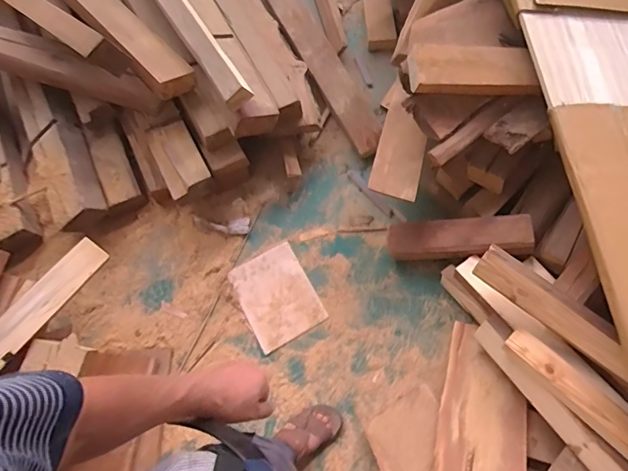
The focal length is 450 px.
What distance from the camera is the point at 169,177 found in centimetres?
144.8

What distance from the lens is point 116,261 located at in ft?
5.077

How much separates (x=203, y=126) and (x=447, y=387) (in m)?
1.060

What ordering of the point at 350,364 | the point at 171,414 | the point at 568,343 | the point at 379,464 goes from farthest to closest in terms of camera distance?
the point at 350,364 → the point at 379,464 → the point at 568,343 → the point at 171,414

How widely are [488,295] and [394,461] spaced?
51.4cm

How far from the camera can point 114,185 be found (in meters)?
1.510

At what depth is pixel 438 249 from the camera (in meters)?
1.362

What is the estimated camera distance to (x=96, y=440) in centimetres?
45.5

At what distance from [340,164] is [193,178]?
1.670 ft

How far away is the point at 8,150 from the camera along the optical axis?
1571 mm

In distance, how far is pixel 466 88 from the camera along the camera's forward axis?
113.2 cm

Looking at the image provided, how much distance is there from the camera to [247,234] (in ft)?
5.112

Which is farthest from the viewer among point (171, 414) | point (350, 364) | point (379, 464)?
point (350, 364)

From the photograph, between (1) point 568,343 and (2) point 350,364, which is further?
(2) point 350,364

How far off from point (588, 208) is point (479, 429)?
2.188 feet

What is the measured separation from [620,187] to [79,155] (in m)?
1.499

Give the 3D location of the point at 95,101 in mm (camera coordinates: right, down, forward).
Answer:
(-695, -436, 1487)

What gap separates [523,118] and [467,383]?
29.74 inches

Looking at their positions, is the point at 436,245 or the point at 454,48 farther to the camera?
the point at 436,245

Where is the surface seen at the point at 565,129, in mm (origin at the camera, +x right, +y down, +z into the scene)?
(597, -252, 994)

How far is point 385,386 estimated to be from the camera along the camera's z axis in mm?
1374

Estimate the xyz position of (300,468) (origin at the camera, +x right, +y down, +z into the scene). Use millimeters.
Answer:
(-28, 630, 1314)

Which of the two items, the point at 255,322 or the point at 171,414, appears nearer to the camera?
the point at 171,414
